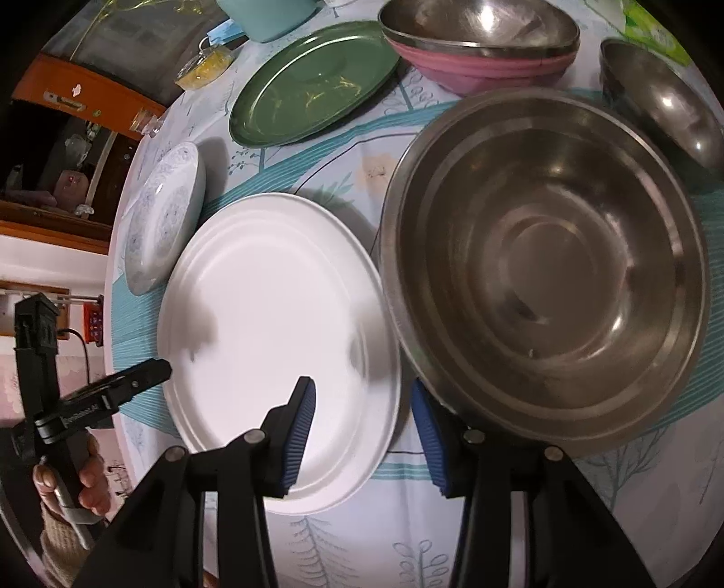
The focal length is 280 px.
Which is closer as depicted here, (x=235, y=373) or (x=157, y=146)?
(x=235, y=373)

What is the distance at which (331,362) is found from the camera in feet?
0.505

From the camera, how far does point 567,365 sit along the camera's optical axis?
3.85 inches

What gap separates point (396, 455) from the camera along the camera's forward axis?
14.1 cm

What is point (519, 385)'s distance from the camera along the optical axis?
9.5cm

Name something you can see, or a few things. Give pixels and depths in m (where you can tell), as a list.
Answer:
- teal container [267, 17]
- pink bowl [475, 63]
- small steel bowl [665, 104]
- large steel bowl [543, 271]: 0.114 m

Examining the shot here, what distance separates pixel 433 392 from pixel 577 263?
0.323 ft

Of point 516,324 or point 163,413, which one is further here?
point 163,413

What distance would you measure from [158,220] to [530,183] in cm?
38.7

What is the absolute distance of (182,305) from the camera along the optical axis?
0.669 feet

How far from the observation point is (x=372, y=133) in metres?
0.161

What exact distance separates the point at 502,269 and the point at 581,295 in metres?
0.045

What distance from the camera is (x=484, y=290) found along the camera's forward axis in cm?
12.0

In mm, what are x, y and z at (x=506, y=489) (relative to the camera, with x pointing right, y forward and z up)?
(36, 51, -44)

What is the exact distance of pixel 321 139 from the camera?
0.580ft

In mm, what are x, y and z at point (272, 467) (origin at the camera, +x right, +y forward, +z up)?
(-26, 67, -45)

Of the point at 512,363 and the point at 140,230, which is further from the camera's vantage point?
the point at 140,230

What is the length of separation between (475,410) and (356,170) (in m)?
0.153
